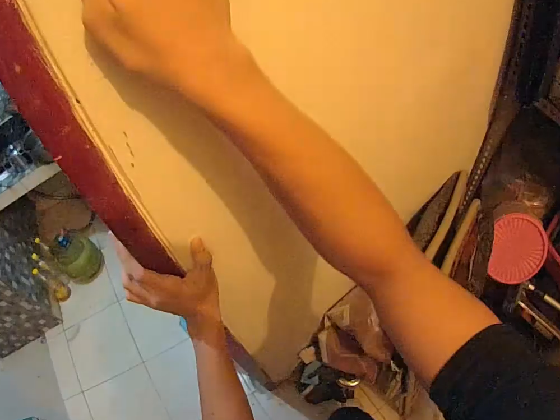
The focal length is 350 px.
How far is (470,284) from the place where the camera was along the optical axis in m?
0.70

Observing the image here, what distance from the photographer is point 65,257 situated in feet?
5.59

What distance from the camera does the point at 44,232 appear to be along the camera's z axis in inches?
64.95

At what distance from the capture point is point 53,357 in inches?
59.19

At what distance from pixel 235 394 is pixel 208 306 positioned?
132 mm

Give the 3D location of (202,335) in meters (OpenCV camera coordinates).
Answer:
(-0.099, 0.166, 0.425)

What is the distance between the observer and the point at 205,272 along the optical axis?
1.344ft

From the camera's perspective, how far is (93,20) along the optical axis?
0.16m

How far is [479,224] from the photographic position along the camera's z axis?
2.585ft

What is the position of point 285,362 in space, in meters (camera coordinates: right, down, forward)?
(0.038, 0.613, 1.292)

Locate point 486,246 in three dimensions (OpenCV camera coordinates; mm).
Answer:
(514, 96, 739)

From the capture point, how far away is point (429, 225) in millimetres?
753

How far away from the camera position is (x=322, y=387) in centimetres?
116.7

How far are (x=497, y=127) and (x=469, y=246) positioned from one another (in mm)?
347
